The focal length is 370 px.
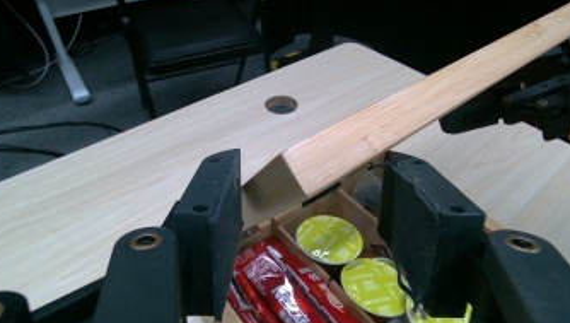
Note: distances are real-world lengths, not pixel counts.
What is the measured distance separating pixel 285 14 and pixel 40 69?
125.4cm

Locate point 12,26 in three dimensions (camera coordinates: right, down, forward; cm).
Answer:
(-129.5, -64.2, 173.9)

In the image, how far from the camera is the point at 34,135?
4.866ft

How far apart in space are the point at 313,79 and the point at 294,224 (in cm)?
35.3

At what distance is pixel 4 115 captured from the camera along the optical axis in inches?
62.37

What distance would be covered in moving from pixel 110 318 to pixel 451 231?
60mm

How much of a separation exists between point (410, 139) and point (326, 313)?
320 mm

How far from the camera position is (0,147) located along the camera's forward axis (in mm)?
1420

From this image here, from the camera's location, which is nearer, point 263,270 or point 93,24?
point 263,270

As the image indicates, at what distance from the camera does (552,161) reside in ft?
1.566

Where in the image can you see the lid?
[451, 86]

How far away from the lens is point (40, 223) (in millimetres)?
394

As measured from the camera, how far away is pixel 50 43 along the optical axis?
1852mm

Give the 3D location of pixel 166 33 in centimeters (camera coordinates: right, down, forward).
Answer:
(-38.8, -41.9, 120.7)

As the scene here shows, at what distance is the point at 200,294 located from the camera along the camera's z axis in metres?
0.075

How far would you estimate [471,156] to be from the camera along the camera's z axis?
1.580ft

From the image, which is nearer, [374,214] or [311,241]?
[311,241]

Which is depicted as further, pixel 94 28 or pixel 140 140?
pixel 94 28
